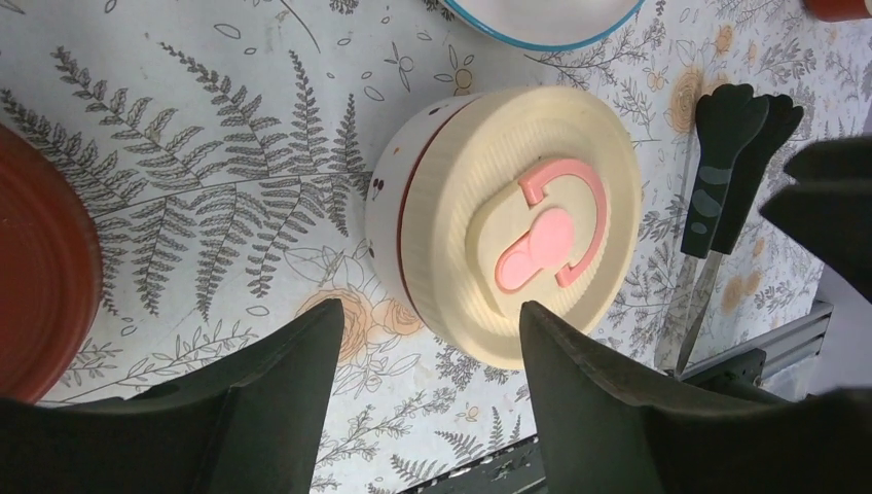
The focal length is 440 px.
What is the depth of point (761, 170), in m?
0.33
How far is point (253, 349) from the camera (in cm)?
9.8
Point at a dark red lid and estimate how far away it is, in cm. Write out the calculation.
Position in the image: (49, 246)
Opposite edges: (50, 164), (50, 386)
Size in pixels = 386 - 164 = 222 px
Physical size ~ 7.0 cm
Depth = focal length * physical size / size in pixels = 440 * 7.0 / 222 = 13.9 cm
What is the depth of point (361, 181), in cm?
19.8
